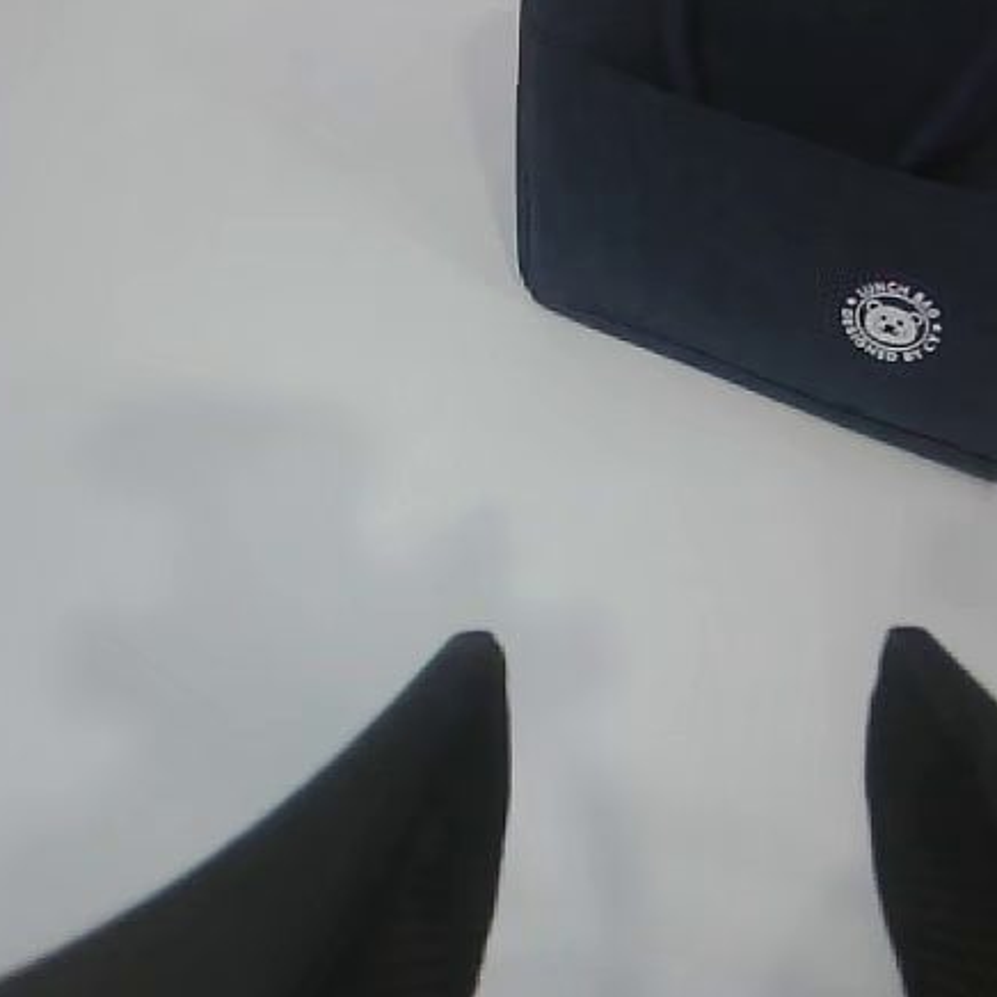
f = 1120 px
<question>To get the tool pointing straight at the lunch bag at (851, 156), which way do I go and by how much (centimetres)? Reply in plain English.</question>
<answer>The offset is 5.2 cm to the right and 2.3 cm up.</answer>
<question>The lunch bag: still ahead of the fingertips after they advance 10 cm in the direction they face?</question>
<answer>Yes</answer>
